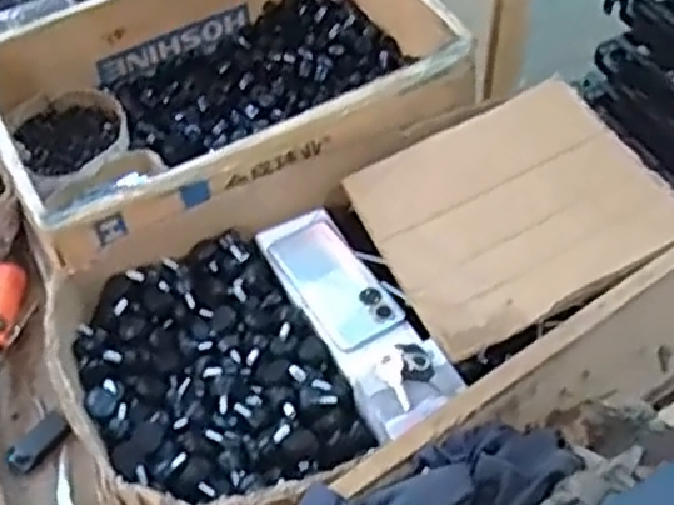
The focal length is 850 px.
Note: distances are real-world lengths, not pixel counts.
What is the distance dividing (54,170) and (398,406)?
522 mm

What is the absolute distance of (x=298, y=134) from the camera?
884mm

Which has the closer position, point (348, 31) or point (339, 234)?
point (339, 234)

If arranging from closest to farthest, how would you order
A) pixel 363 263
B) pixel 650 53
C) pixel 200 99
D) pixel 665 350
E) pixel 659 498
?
1. pixel 659 498
2. pixel 665 350
3. pixel 363 263
4. pixel 200 99
5. pixel 650 53

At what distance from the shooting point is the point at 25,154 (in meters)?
1.018

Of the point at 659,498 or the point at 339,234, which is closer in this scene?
the point at 659,498

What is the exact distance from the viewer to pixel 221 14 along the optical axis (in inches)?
44.88

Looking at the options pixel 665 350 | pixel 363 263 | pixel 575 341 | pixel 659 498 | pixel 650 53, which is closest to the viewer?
pixel 659 498

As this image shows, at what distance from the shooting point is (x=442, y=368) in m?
0.745

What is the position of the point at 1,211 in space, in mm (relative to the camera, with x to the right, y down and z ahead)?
(-414, -50, 1024)

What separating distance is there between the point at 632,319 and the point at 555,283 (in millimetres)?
77

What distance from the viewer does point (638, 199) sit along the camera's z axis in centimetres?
80.8

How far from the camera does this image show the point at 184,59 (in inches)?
45.03

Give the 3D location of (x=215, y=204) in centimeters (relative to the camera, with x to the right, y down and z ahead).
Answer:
(-12.5, -5.0, 86.8)

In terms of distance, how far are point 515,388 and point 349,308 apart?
21.8 centimetres

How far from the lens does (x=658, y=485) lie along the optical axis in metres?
0.417

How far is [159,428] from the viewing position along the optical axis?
761mm

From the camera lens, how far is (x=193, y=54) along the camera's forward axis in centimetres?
115.2

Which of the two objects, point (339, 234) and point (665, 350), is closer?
point (665, 350)

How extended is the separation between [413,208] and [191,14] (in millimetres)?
453

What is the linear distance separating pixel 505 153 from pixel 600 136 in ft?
0.304

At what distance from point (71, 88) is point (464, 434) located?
2.300ft

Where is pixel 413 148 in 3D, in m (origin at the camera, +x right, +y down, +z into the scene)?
(0.082, -0.113, 0.921)
